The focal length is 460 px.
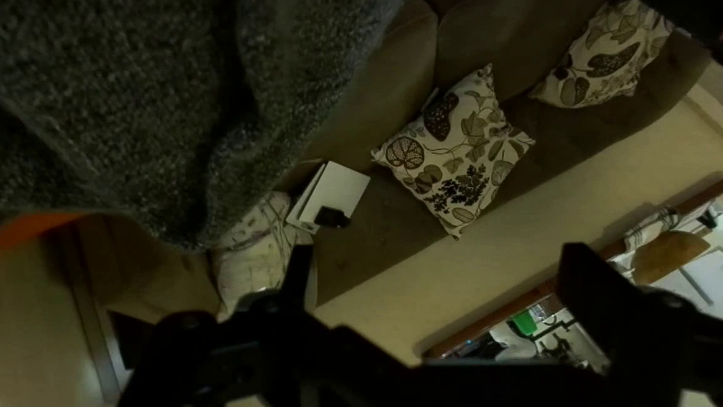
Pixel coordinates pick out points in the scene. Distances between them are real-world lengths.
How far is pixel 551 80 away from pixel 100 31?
61.41 inches

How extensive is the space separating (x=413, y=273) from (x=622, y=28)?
3.008 ft

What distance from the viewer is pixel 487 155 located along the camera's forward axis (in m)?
1.34

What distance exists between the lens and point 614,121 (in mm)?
1551

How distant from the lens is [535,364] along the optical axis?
0.318 ft

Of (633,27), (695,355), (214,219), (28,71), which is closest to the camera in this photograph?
(695,355)

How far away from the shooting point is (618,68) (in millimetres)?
1397

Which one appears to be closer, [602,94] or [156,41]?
[156,41]

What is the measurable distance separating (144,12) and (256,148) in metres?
0.06

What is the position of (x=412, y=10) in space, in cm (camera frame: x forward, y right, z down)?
(94.2, 10.6, -39.8)

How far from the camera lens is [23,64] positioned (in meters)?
0.12

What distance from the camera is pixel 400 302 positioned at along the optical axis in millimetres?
1400

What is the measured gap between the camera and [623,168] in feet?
5.15

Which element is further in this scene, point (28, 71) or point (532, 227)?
point (532, 227)

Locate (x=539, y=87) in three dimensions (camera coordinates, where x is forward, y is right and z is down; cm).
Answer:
(151.6, 58.8, -38.4)

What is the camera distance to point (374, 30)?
19.2cm

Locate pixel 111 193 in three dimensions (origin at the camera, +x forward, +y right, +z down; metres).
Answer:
(0.170, -0.094, -0.004)

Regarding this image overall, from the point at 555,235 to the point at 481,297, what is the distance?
32.9 centimetres

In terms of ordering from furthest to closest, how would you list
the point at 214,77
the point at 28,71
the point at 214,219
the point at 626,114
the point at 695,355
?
the point at 626,114, the point at 214,219, the point at 214,77, the point at 28,71, the point at 695,355

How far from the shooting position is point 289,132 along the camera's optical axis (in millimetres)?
188

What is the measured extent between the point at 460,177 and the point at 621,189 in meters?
0.64

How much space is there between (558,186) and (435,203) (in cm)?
49.6

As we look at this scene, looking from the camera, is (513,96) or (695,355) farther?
(513,96)
